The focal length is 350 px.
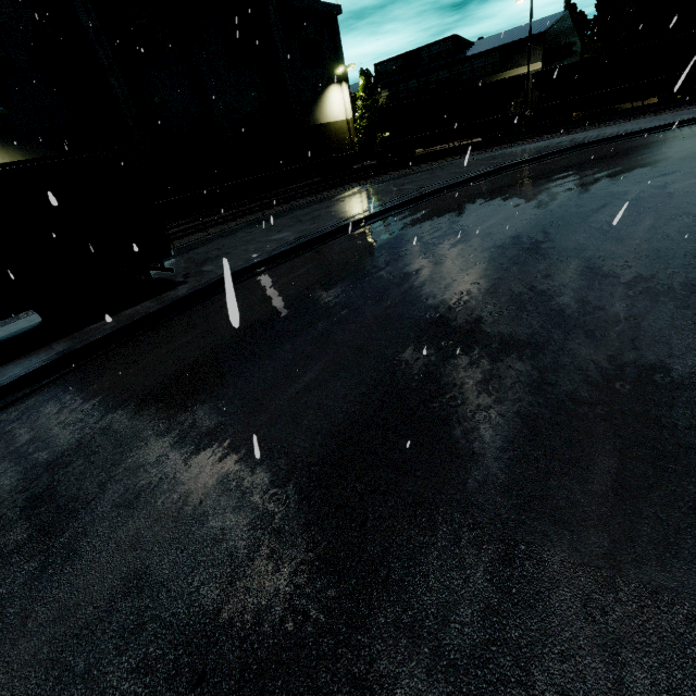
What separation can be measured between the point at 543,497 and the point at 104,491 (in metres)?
4.80

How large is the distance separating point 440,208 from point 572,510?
12.7 meters

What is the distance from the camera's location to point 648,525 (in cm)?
271

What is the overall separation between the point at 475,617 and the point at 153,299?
33.7 feet

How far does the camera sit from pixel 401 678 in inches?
88.2

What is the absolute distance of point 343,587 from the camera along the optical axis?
2.76 metres

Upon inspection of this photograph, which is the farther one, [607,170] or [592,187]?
[607,170]

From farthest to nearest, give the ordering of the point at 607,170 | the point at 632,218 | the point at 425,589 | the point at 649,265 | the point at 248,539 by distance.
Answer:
the point at 607,170
the point at 632,218
the point at 649,265
the point at 248,539
the point at 425,589

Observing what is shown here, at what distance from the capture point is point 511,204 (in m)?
11.8

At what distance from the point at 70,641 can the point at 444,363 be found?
4758 mm

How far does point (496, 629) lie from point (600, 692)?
22.8 inches

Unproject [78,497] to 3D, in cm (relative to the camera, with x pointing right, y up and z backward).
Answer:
(-324, -180, -418)

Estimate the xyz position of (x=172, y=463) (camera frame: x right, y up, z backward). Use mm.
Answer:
(-2200, -1451, -4359)

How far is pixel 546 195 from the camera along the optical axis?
1198cm

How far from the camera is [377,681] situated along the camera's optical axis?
7.38 feet

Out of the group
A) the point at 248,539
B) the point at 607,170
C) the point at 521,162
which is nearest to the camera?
the point at 248,539

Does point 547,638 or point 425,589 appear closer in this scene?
point 547,638

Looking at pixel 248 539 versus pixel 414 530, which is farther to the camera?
pixel 248 539

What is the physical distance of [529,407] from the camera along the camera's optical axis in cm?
398

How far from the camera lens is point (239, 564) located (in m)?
3.09

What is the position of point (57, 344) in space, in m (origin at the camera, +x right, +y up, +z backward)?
(-6.88, 0.09, -8.23)

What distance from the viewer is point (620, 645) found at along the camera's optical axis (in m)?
2.17

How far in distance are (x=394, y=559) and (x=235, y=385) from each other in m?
3.70
